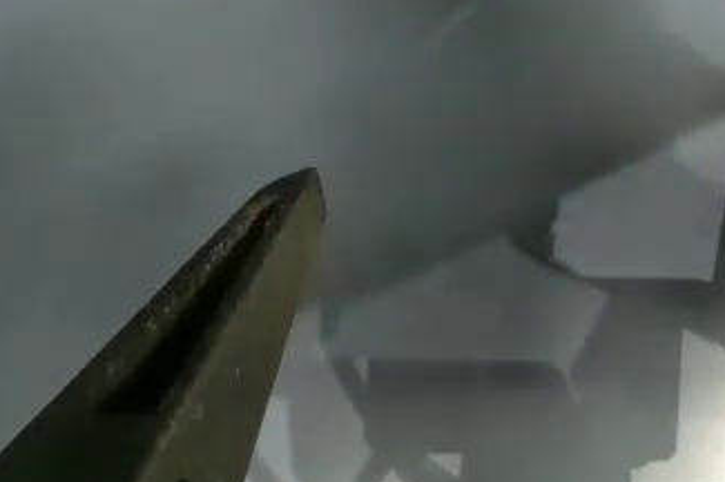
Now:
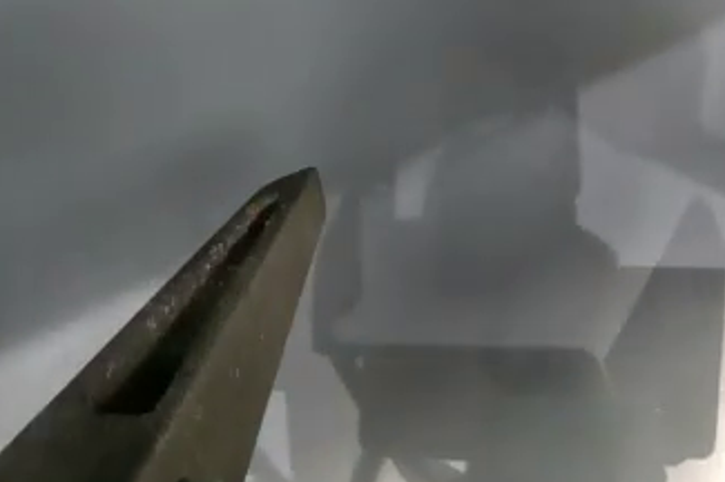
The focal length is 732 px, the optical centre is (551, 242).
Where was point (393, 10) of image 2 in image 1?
[359, 125]
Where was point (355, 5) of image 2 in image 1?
[324, 120]
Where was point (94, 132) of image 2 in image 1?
[76, 236]
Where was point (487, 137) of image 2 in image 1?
[442, 247]
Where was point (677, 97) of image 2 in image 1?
[619, 212]
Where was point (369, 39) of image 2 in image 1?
[335, 152]
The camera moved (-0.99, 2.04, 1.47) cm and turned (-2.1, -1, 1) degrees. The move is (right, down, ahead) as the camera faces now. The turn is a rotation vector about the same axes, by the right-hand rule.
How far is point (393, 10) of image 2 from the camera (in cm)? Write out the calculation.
In image 1: (359, 125)
Lens distortion: small
Corrected for the turn = (359, 125) rotated by (2.1, 1, -1) degrees = (369, 101)
Shift in y = 101 − 10 = 91 px
Pixels from centre = 101 − 242 = -141 px
Depth = (focal length × move down − pixels from centre × move ahead) / shift = (732 × 2.04 − (-141) × 1.47) / 91 = (1493.28 − (-207.27)) / 91 = 1700.55 / 91 = 18.7 cm
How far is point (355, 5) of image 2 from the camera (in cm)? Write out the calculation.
In image 1: (324, 120)
Lens distortion: small
Corrected for the turn = (324, 120) rotated by (2.1, 1, -1) degrees = (334, 97)
Shift in y = 97 − 5 = 92 px
Pixels from centre = 97 − 242 = -145 px
Depth = (focal length × move down − pixels from centre × move ahead) / shift = (732 × 2.04 − (-145) × 1.47) / 92 = (1493.28 − (-213.15)) / 92 = 1706.43 / 92 = 18.5 cm
